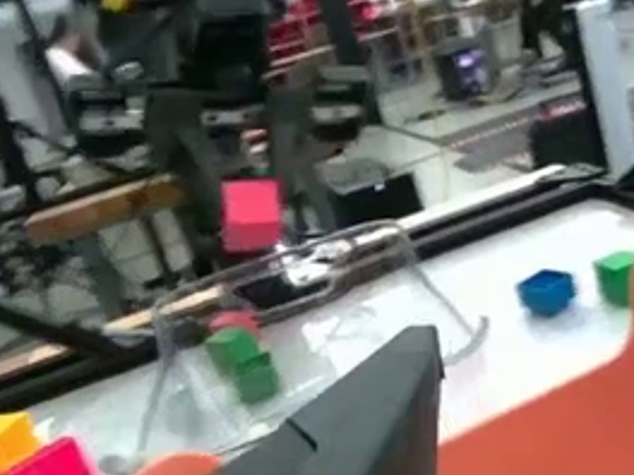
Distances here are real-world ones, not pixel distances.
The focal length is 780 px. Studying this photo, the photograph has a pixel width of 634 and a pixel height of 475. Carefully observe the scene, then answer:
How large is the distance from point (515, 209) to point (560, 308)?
24.9 cm

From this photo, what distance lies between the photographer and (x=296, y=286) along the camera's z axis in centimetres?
75.8

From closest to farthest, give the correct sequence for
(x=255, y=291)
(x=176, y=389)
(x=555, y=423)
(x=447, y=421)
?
(x=555, y=423)
(x=447, y=421)
(x=176, y=389)
(x=255, y=291)

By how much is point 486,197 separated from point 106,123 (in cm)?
49.8

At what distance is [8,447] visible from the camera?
0.627m

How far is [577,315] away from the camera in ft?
1.780

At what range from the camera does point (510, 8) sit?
181.43 inches

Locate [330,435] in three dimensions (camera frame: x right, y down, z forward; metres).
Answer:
(0.002, 0.018, 0.073)

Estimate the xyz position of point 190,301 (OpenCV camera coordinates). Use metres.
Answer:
(-0.112, 0.060, 0.765)

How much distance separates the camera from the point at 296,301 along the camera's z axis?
751mm

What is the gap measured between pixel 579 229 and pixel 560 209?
7.5 centimetres

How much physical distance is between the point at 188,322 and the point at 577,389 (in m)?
0.487

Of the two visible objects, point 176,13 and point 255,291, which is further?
point 255,291

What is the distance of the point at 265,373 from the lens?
23.68 inches

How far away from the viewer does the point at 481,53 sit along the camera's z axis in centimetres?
465.8

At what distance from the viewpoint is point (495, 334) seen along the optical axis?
1.839 ft

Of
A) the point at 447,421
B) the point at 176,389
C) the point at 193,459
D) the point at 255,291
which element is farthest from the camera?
the point at 255,291

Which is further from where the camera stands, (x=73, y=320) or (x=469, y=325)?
(x=73, y=320)

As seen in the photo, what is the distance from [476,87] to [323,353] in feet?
14.126

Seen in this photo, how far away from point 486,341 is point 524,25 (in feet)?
14.348

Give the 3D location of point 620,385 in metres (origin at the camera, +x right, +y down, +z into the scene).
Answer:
(0.132, 0.065, 0.320)

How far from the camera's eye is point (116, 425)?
0.649m

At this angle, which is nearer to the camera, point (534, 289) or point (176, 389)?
point (534, 289)
